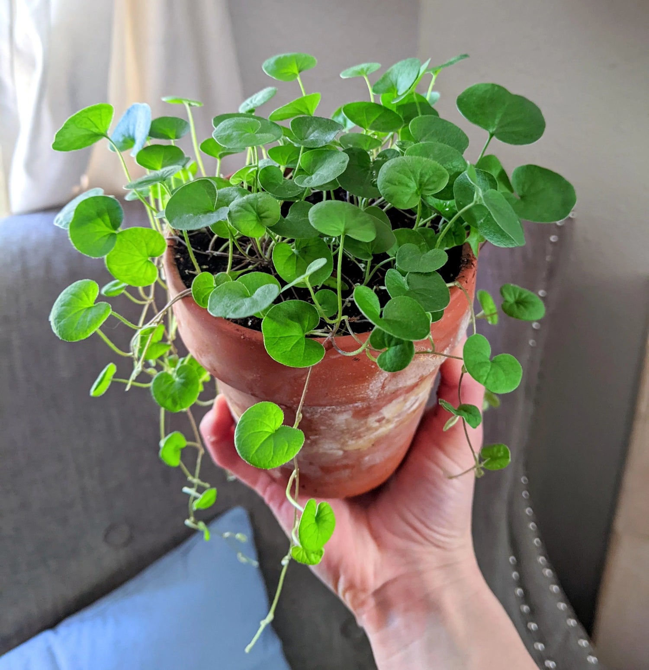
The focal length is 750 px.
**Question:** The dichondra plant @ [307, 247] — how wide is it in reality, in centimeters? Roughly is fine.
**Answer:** 19cm

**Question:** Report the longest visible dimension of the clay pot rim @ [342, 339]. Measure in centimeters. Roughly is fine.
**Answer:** 11cm

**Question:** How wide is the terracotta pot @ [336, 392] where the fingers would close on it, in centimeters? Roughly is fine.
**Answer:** 11cm

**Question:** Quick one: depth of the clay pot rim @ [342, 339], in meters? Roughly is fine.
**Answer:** 0.26m

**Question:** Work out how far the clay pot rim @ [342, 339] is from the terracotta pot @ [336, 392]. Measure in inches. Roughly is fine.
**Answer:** 1in

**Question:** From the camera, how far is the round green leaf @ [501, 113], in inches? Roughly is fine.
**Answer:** 10in

